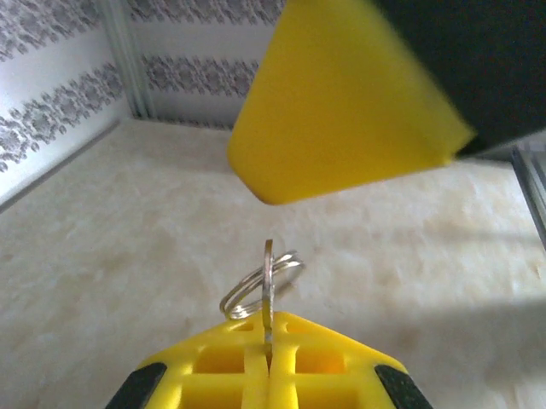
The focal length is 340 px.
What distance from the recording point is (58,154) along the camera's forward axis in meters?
0.575

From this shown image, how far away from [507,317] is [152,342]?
13.79 inches

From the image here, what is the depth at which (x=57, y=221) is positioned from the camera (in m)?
0.452

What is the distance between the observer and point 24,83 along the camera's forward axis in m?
0.500

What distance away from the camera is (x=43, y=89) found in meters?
0.531

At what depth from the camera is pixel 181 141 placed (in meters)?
0.612

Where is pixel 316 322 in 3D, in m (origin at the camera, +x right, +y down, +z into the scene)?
(0.047, 0.117, 0.332)

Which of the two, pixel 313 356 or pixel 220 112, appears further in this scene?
pixel 220 112

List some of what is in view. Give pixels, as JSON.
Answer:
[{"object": "key", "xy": [269, 276]}]

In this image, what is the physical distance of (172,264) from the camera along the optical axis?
39.2cm

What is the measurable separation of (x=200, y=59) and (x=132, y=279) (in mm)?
453

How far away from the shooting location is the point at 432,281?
36.5cm

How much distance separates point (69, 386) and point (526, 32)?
1.218 ft

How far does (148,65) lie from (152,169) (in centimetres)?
27.8

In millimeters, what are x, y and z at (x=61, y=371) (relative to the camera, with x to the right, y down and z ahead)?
(-188, 151, 300)

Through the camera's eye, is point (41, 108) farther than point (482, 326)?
Yes

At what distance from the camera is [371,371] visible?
61 millimetres

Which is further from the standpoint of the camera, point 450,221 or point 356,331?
point 450,221
